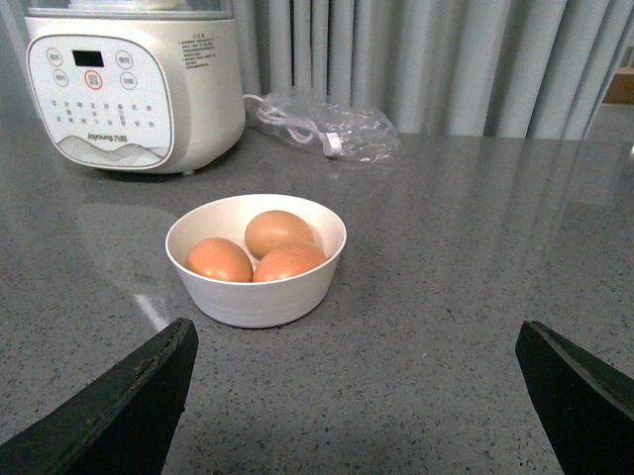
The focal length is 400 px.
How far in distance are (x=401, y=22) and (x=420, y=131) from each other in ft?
0.565

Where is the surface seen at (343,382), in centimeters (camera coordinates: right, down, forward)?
(1.4, 7.8, 21.8)

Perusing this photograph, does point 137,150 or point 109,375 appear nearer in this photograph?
point 109,375

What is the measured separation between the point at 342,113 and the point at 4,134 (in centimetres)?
53.4

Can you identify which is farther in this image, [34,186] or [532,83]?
[532,83]

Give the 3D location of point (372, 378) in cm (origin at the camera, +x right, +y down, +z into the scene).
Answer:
(3.1, 7.7, 22.1)

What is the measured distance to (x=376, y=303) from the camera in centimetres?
27.7

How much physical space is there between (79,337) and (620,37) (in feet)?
2.482

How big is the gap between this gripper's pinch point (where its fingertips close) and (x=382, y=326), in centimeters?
16.4

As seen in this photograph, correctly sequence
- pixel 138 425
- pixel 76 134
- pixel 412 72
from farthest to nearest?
pixel 412 72, pixel 76 134, pixel 138 425

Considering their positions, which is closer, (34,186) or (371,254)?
(371,254)

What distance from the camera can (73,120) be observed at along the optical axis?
0.409 m

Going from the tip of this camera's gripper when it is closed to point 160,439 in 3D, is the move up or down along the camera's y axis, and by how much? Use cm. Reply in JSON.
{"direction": "down", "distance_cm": 2.0}

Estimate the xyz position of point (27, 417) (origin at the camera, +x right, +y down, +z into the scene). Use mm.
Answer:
(-147, 88, 197)

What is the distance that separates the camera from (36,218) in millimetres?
379

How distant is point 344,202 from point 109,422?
1.205ft

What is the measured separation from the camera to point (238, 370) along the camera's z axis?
225 millimetres

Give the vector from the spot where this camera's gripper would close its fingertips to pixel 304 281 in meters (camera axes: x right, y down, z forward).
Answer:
(-0.015, 0.000, 0.129)

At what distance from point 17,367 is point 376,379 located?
205 millimetres

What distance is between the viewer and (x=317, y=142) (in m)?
0.560

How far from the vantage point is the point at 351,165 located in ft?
1.698

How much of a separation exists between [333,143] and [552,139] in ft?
1.289

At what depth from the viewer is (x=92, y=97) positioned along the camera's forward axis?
1.291ft

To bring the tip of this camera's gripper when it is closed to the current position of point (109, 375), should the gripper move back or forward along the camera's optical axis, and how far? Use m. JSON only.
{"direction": "back", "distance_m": 0.024}

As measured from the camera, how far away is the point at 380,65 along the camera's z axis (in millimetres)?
636

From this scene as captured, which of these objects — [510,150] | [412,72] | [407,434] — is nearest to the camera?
[407,434]

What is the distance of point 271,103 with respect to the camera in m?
0.628
